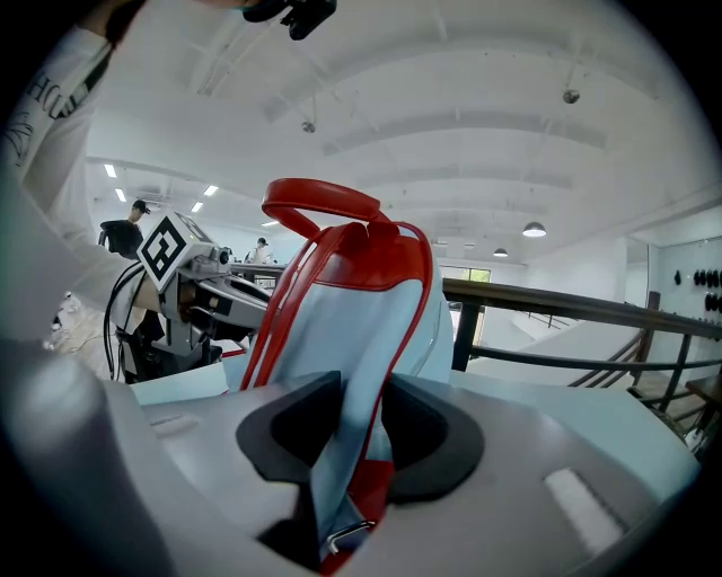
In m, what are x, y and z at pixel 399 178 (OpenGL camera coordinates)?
(1.085, 3.016, -4.170)

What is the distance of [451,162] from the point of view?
319.7cm

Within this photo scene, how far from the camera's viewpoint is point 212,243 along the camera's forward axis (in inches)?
7.61

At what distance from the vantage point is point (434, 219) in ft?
19.915

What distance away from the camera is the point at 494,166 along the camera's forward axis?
283.8 centimetres

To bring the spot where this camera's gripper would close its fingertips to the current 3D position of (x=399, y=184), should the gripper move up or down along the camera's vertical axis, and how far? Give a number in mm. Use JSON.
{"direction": "up", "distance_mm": 3039}

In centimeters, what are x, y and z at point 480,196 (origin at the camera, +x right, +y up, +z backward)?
(353.1, 270.2, -408.3)

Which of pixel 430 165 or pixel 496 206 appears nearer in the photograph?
pixel 430 165

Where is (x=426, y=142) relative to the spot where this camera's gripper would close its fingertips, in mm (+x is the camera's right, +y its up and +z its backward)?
(1385, 3073, -2664)

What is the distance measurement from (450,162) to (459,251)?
3.845m

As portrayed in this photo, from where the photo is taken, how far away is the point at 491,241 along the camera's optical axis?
5997mm

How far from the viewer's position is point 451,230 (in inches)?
250.91

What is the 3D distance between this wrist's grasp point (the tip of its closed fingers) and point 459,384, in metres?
0.492

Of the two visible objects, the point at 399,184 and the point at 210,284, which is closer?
the point at 210,284

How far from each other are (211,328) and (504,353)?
800mm

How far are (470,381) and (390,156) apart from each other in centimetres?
448.5

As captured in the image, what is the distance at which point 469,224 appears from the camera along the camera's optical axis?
5824 millimetres

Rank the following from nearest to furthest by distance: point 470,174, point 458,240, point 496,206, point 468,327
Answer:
point 468,327 → point 470,174 → point 496,206 → point 458,240

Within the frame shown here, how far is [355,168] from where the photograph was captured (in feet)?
12.777

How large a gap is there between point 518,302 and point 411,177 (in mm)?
4790

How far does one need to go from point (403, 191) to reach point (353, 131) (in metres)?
2.464

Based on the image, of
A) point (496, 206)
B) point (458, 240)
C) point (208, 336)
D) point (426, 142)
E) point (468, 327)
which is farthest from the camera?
point (458, 240)

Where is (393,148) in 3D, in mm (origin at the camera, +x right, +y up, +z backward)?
(717, 3075, -3098)

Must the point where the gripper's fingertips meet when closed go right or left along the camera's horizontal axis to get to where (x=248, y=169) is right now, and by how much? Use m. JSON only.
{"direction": "left", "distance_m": 2.885}

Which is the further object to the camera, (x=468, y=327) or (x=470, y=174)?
(x=470, y=174)

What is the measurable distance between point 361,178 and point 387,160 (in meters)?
0.998

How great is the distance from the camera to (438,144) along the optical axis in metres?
2.760
